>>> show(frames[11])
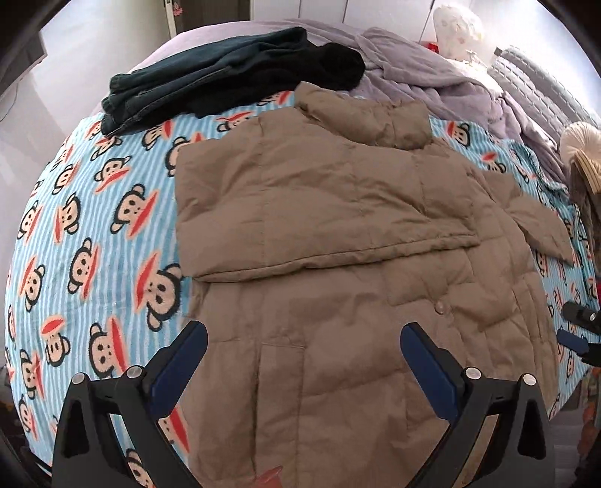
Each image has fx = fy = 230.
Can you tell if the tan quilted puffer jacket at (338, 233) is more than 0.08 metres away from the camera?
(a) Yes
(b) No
a
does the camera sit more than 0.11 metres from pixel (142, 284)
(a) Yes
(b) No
a
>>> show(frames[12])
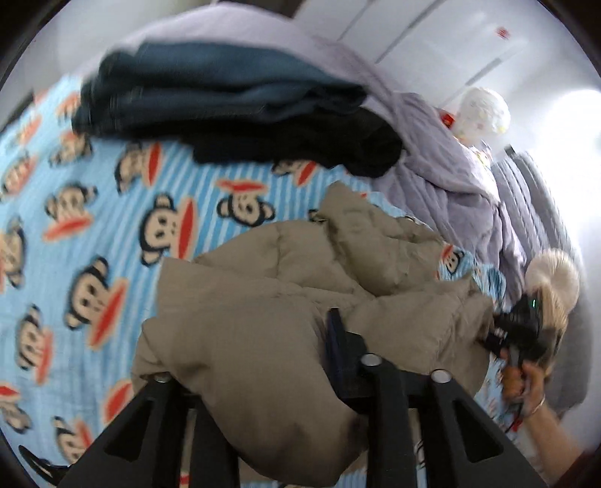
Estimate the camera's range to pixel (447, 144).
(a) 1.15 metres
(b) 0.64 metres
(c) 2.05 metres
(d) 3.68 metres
b
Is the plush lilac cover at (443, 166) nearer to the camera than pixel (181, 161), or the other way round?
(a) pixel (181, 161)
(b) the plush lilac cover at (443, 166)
a
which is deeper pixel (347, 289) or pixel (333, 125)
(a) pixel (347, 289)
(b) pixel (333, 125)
b
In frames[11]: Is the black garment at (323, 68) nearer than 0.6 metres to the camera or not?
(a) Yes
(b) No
a
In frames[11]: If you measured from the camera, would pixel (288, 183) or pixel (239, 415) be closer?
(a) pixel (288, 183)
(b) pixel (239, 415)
b
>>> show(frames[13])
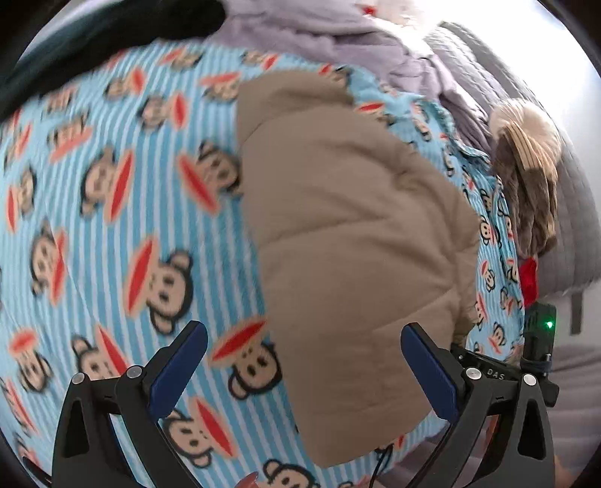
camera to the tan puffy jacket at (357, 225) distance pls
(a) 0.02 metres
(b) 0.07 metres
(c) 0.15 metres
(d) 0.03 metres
c
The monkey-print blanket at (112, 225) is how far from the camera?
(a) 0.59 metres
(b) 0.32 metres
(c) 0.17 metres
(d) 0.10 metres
c
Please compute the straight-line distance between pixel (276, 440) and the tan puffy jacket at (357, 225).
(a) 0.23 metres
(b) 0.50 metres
a
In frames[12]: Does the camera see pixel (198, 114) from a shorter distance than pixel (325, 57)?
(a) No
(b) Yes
b
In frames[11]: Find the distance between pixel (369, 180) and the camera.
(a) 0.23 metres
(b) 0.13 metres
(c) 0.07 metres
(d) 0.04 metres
a
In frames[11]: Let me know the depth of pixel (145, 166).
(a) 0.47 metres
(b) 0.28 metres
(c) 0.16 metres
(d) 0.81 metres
b
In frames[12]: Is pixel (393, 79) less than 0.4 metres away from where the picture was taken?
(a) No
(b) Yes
a
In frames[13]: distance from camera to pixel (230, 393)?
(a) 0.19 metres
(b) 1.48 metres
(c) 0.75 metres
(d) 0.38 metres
a
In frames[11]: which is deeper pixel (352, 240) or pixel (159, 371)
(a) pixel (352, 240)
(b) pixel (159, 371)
a
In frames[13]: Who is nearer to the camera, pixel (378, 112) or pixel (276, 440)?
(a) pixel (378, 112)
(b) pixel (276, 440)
b
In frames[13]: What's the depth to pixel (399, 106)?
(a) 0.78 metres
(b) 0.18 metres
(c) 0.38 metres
c
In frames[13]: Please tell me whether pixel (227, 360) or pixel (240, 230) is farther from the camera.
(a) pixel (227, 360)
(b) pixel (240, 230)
b
